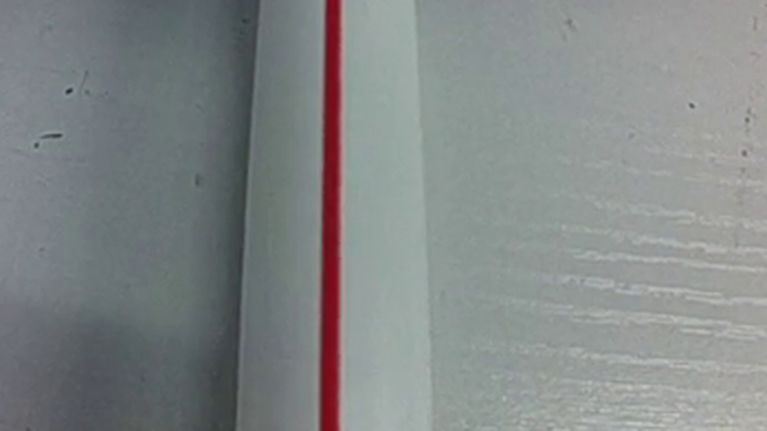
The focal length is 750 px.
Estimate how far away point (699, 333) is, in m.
0.11
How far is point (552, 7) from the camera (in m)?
0.14
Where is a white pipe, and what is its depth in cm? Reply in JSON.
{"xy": [385, 311], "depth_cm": 9.2}
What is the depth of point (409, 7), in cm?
11.6
